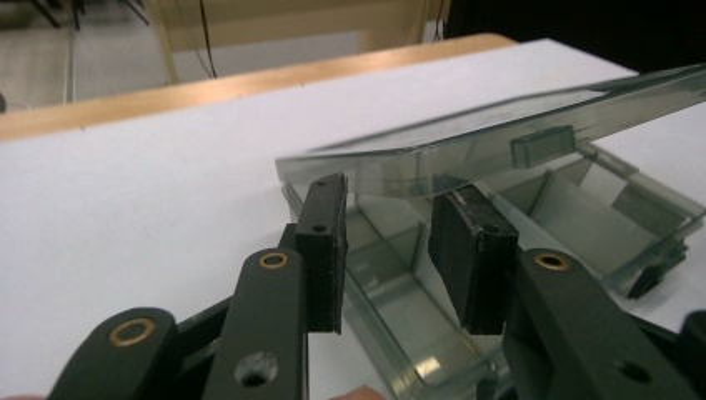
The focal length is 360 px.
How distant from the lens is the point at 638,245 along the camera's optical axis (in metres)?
0.179

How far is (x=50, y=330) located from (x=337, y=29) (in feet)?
5.315

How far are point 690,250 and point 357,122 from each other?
25.3 centimetres

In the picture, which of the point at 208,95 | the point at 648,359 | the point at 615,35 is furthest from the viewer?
the point at 615,35

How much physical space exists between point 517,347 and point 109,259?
21.5cm

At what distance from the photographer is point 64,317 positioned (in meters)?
0.175

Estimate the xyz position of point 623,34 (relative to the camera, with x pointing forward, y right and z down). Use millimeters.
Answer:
(855, 652, -394)

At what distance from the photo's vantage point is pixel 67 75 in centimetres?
192.8

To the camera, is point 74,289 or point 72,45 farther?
point 72,45

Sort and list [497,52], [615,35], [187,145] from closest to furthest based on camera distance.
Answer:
[187,145] < [497,52] < [615,35]

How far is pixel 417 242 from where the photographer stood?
0.593 ft

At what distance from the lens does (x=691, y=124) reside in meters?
0.349

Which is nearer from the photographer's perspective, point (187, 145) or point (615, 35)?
point (187, 145)

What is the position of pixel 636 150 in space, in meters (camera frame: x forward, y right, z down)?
(0.313, 0.251, -0.042)

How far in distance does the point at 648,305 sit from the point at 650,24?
2.996ft

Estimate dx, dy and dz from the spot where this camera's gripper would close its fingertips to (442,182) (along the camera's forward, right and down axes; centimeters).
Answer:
(-2.3, 1.2, -1.1)

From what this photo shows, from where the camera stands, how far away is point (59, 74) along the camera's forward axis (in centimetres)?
193.4

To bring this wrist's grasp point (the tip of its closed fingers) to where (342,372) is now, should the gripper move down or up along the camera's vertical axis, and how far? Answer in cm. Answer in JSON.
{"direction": "down", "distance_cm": 7.1}

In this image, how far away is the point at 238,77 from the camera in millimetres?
436

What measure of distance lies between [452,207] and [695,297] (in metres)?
0.210

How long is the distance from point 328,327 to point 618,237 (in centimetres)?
18.0

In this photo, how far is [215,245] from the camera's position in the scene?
213 millimetres

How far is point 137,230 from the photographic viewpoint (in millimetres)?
218

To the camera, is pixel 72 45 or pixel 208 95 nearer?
pixel 208 95

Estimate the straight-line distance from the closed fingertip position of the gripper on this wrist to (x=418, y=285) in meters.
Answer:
0.096

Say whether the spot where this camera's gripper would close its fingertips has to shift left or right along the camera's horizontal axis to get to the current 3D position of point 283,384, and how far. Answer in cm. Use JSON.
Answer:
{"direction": "left", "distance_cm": 1.9}

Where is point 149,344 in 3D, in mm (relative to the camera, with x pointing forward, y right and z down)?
(53, -30, 22)
